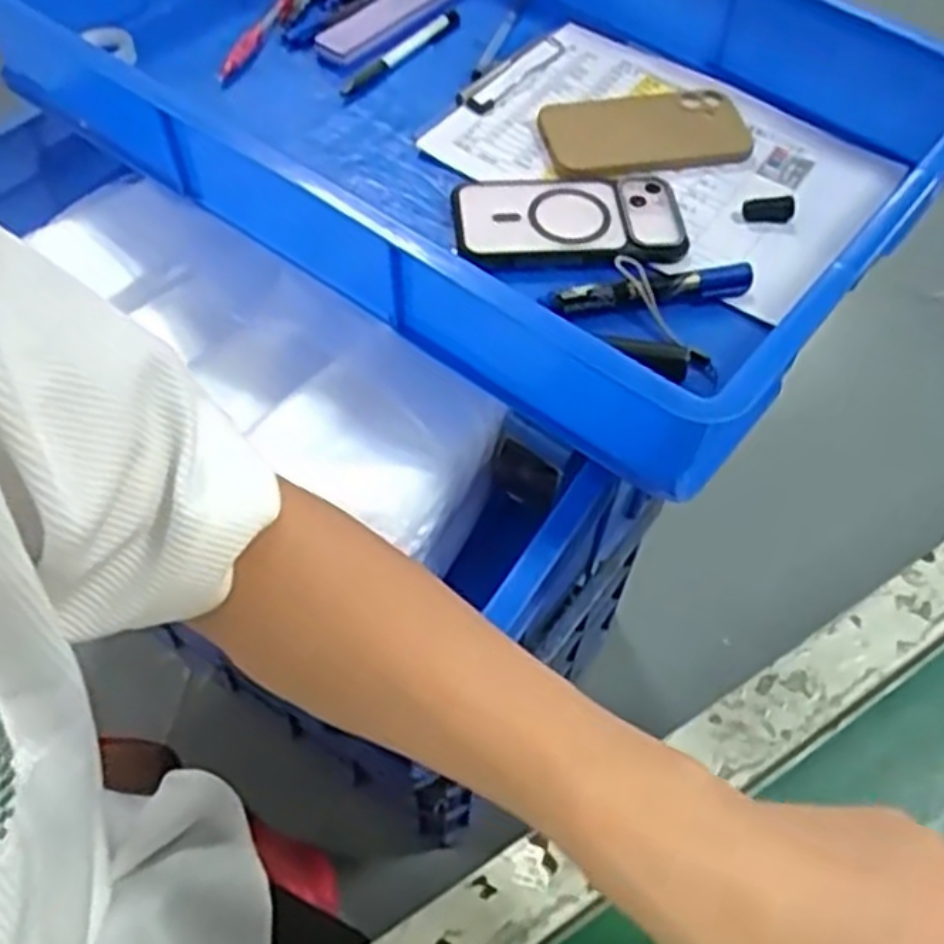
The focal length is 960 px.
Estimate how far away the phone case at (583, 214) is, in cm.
64.7
